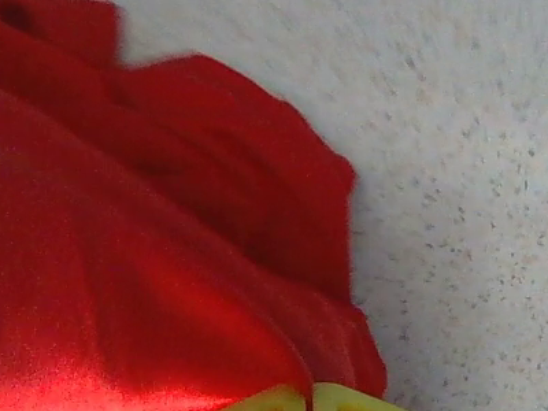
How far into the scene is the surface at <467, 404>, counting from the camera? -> 8.9 inches
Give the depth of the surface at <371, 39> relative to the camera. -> 9.4 inches
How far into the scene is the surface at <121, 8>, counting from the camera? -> 10.9 inches
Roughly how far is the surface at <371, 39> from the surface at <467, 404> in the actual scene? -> 6.6 inches
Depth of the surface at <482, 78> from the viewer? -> 8.9 inches
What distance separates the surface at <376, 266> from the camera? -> 9.4 inches
